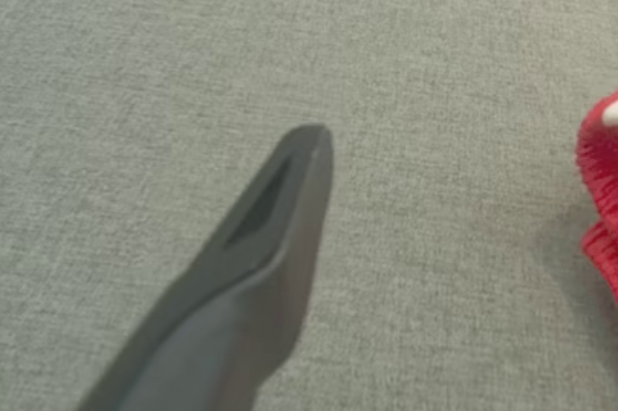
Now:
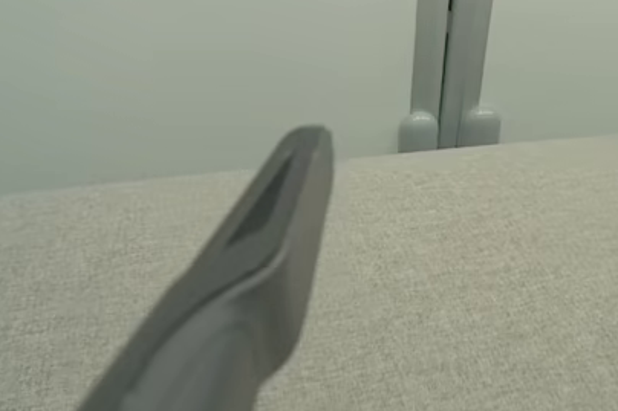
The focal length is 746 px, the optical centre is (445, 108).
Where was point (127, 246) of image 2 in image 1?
out of view
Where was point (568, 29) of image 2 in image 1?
out of view
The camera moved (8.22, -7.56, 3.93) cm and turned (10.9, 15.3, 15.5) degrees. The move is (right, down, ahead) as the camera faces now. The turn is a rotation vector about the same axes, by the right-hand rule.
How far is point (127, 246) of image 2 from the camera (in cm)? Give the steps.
Match in image 1: out of view, so can't triangulate
Depth ≈ 32.2 cm
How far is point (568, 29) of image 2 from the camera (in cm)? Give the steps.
Match in image 1: out of view, so can't triangulate
Depth ≈ 74.2 cm
